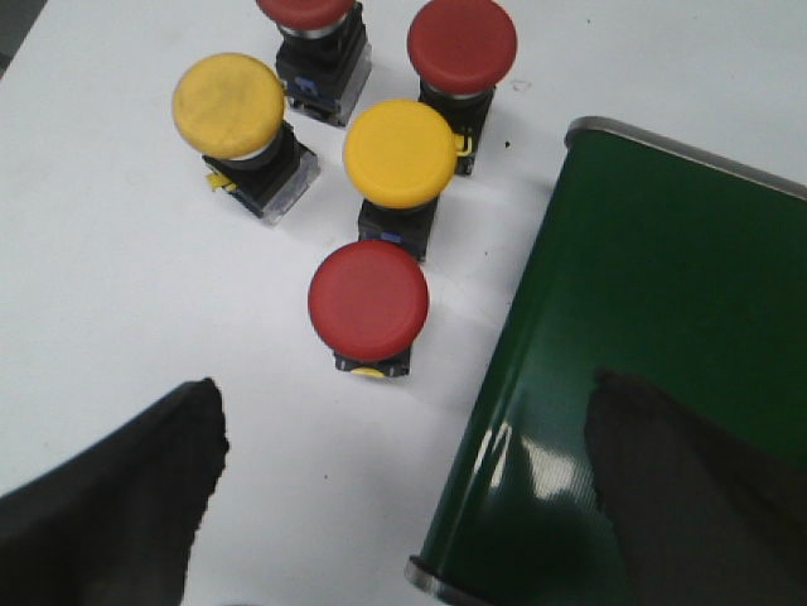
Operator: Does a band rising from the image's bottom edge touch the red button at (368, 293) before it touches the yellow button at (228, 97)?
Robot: Yes
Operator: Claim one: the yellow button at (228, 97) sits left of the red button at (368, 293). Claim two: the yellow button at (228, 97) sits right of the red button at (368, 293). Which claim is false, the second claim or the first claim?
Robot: The second claim
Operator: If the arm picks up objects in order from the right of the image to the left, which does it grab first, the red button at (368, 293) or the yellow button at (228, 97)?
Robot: The red button
